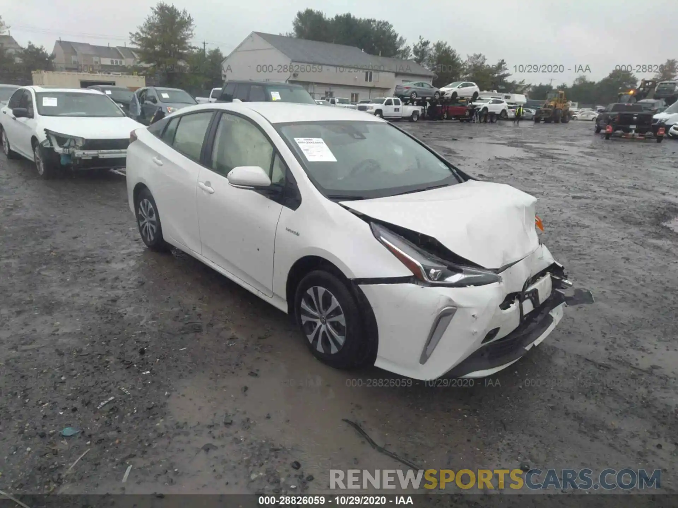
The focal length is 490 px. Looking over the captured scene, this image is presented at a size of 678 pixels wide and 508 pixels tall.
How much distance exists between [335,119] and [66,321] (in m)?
2.71

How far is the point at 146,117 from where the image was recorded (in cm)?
1552

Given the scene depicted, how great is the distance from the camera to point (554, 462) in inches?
104

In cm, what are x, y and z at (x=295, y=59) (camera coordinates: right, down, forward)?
(-447, -1993, 5050)

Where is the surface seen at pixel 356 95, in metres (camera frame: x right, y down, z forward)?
(2.03, -18.84, 58.47)

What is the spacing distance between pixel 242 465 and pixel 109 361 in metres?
1.41

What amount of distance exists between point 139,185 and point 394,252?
136 inches

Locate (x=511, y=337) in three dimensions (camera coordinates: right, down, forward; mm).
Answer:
(1066, 513, 3037)

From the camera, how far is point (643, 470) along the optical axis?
2617mm

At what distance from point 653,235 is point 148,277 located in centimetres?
659

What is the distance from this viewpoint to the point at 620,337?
3.96m

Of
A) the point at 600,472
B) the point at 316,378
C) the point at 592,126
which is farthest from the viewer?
the point at 592,126

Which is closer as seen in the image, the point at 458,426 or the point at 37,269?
the point at 458,426

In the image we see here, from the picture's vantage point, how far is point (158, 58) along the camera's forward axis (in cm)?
5097

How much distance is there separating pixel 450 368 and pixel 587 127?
38.8 m

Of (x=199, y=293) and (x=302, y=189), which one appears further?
(x=199, y=293)

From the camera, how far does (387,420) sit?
293cm

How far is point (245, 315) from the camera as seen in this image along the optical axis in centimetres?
411

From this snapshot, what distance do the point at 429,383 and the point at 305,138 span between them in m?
2.00

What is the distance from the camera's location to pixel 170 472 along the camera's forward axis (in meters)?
2.48

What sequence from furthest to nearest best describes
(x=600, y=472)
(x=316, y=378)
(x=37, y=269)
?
(x=37, y=269)
(x=316, y=378)
(x=600, y=472)

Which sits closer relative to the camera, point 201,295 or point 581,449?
point 581,449

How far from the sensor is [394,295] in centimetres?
281
